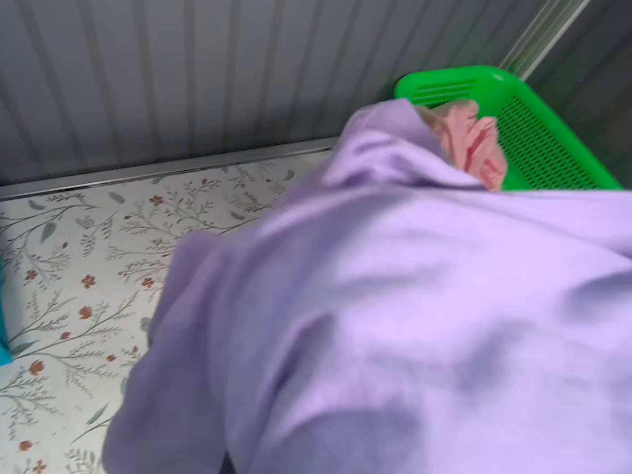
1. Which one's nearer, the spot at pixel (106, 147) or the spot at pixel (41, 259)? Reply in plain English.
The spot at pixel (41, 259).
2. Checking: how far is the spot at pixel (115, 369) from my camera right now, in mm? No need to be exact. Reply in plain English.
The depth is 374 millimetres.
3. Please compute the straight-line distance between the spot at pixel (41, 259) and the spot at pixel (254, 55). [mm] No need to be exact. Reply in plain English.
Roughly 382 millimetres.
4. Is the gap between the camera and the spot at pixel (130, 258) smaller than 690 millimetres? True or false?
True
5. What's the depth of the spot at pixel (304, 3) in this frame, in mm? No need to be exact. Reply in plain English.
Maybe 464 millimetres.
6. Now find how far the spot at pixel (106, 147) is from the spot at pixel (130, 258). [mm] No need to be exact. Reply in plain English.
175 millimetres or so.
